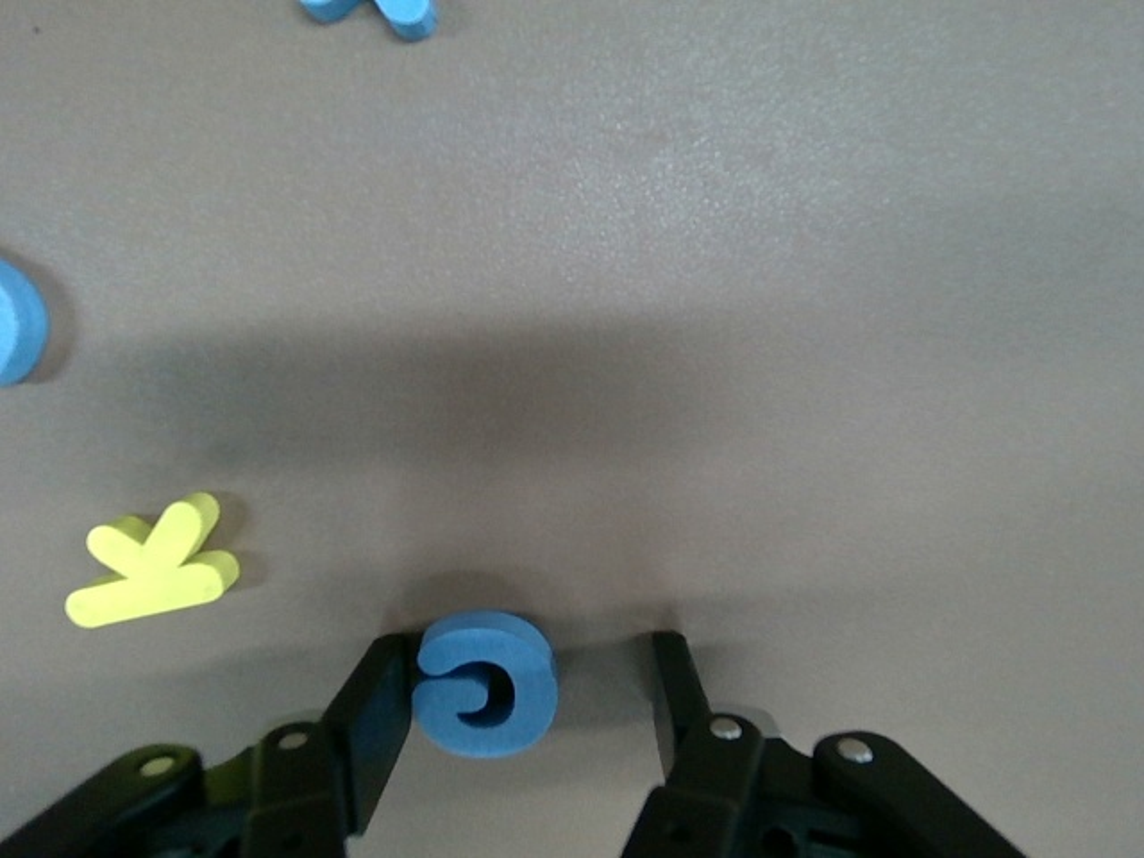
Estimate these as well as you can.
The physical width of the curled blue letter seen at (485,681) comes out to 31 millimeters.
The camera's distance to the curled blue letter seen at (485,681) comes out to 150 millimeters.
